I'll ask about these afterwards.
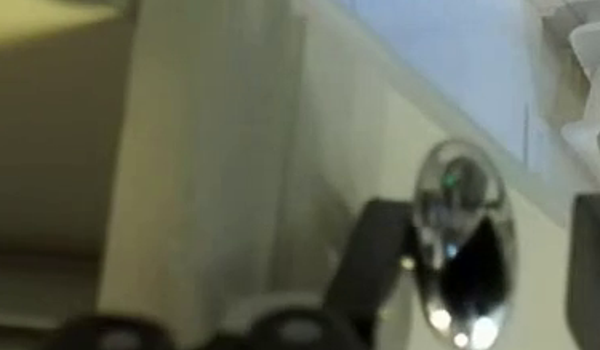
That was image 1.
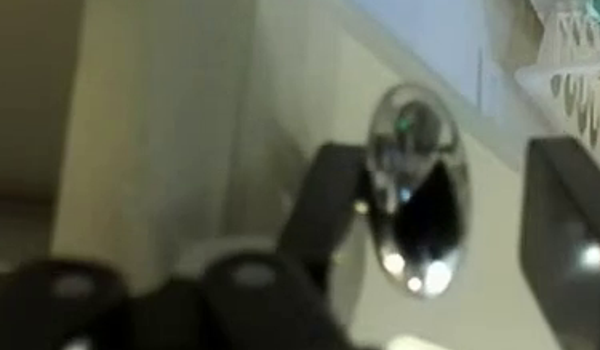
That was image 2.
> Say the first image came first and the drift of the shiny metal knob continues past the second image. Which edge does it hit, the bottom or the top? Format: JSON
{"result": "the top"}
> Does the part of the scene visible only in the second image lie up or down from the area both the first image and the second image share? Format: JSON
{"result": "down"}
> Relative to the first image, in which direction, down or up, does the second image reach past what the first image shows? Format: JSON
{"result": "down"}
